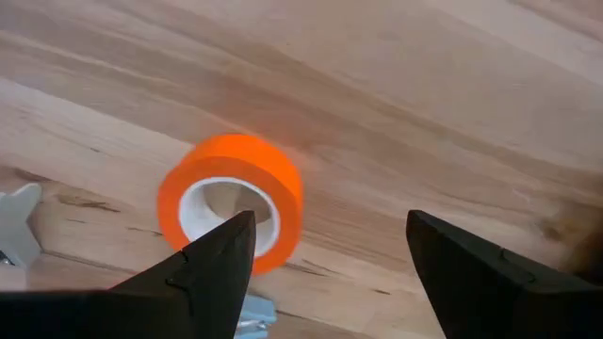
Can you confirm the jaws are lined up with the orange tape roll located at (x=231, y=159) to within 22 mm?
nope
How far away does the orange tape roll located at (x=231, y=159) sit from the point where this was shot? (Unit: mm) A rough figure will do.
129 mm
